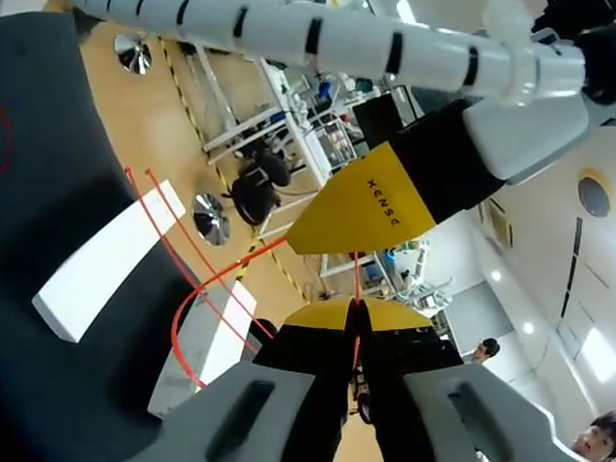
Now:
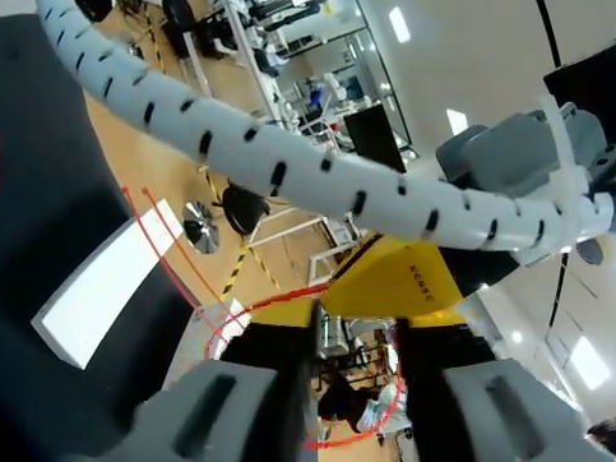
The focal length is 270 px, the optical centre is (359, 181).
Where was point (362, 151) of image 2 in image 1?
[372, 138]
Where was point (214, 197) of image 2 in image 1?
[224, 188]
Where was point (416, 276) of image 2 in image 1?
[376, 193]
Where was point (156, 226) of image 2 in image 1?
[158, 205]
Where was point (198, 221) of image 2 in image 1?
[208, 213]
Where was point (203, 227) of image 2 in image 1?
[213, 219]
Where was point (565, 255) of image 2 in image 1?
[576, 243]
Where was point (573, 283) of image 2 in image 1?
[585, 273]
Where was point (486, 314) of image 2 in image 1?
[499, 306]
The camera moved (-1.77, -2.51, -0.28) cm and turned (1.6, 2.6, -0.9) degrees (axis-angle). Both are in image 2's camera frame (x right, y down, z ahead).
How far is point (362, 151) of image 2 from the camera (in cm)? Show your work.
In image 1: (372, 138)
Lens distortion: small
Corrected for the turn = (372, 138) rotated by (-1.6, -2.6, 0.9) degrees = (360, 146)
Disparity in y = 146 - 151 = -5 px, too small to triangulate
Estimated depth ≈ 227.2 cm
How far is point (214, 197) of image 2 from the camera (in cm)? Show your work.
In image 1: (224, 188)
Lens distortion: too large to triangulate
Estimated depth ≈ 190.2 cm
